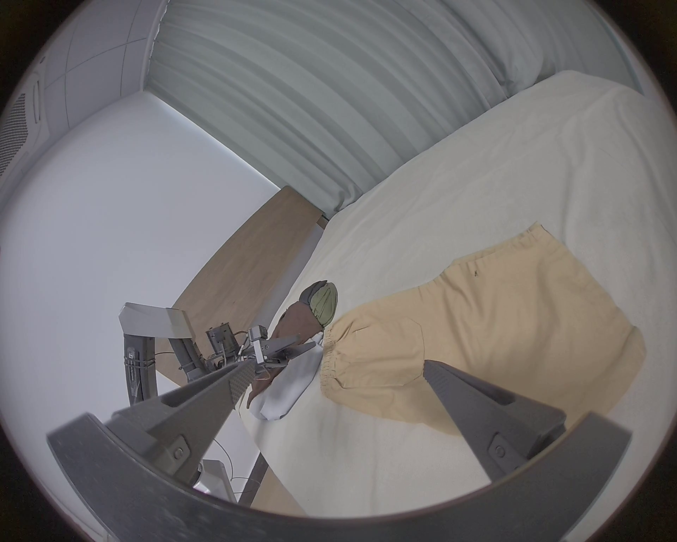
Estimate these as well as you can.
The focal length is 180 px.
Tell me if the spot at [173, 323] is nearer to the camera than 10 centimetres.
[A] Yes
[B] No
B
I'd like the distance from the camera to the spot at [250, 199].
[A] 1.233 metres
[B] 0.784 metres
A
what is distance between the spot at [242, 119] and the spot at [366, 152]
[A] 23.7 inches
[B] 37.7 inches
B
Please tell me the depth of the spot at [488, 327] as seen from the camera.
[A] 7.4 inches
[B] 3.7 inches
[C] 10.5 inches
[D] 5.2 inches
A
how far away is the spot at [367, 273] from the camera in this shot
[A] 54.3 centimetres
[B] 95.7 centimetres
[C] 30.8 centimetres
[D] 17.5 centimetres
A
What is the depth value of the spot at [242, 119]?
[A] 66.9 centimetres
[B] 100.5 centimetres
B
